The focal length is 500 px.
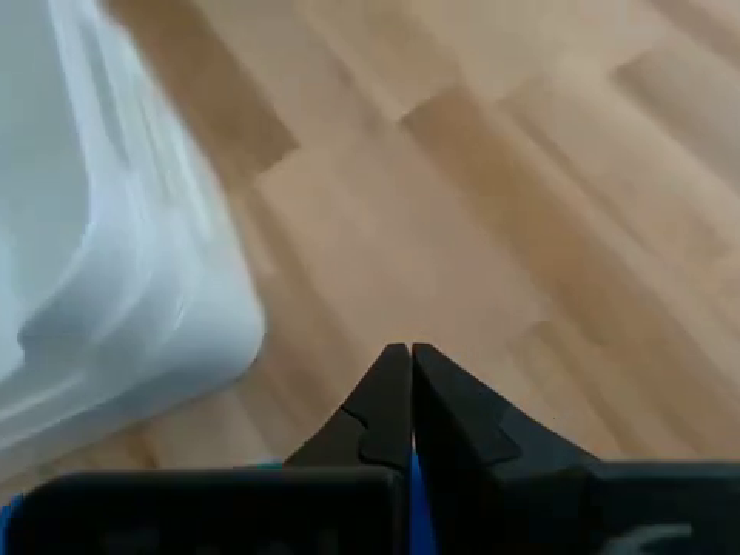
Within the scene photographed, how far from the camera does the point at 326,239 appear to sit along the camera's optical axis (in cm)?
23.6

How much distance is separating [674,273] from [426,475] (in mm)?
170

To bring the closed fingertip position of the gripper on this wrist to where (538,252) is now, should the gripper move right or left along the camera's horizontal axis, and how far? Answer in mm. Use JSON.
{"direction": "right", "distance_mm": 65}

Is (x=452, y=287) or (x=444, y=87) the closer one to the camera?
(x=452, y=287)

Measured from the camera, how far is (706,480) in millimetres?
35

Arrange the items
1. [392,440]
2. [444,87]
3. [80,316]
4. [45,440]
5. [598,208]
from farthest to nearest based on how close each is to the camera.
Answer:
[444,87] → [598,208] → [45,440] → [80,316] → [392,440]

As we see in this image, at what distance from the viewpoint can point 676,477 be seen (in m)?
0.04

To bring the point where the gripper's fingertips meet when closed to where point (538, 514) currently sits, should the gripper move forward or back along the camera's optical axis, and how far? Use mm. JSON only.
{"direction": "back", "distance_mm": 64}

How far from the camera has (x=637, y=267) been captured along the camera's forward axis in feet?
0.69

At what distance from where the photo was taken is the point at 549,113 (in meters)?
0.24

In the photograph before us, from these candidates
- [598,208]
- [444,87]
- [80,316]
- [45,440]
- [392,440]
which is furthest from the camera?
[444,87]

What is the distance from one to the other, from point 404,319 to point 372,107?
116 millimetres

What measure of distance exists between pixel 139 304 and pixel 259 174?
136 millimetres

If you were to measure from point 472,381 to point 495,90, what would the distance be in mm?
205

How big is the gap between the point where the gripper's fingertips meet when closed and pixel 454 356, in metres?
0.10

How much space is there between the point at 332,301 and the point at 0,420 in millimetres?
125

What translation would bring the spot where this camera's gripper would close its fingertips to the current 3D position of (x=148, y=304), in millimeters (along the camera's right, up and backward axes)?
(-71, 11, -28)

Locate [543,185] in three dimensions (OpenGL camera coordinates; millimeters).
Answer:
(80, 42, -230)

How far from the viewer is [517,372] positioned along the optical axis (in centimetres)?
20.5

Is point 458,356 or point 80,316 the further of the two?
point 458,356

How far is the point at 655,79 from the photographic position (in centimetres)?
23.8

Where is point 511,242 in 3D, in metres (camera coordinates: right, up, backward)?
(0.063, 0.015, -0.224)

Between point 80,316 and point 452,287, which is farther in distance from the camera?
point 452,287

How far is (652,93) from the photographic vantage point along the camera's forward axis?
0.24 meters

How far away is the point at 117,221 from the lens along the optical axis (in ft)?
0.40

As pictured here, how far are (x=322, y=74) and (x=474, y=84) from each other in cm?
8.1

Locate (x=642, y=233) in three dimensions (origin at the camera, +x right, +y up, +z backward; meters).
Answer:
(0.117, 0.019, -0.216)
